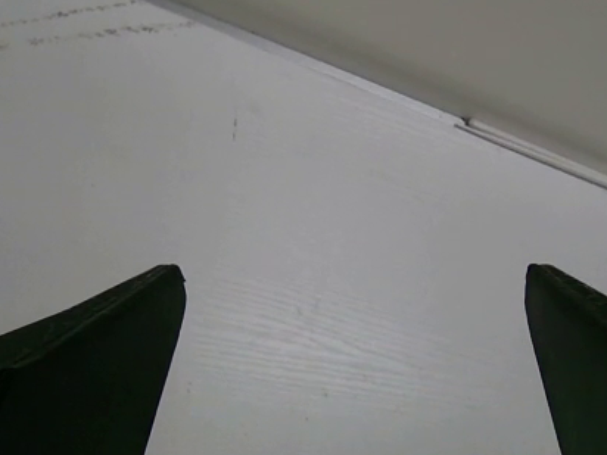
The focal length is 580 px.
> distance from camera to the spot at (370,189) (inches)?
~17 in
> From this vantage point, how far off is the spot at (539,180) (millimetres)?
~492 mm
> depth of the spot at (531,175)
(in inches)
~19 in
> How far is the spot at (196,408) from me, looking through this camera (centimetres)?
~36 cm
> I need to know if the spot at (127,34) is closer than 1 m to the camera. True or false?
true
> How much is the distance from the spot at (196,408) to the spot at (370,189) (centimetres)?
~19 cm
